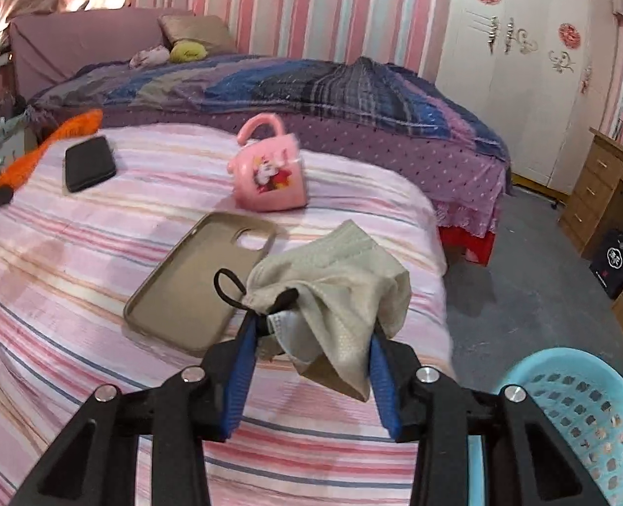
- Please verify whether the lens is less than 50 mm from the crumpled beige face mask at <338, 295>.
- No
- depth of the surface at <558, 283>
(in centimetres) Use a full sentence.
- From where the picture was taken, the surface at <558, 283> is about 109.2 cm away.
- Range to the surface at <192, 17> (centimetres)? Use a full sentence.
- From the lens, the surface at <192, 17> is about 193.9 cm away.
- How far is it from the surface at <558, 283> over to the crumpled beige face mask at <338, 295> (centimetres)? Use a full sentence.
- A straight line from the surface at <558, 283> to the crumpled beige face mask at <338, 295> would be 153.8 cm long.
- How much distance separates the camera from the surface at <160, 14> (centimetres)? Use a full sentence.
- Along the camera's viewing axis, the surface at <160, 14> is 171.6 cm out.
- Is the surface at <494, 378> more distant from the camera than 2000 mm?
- No
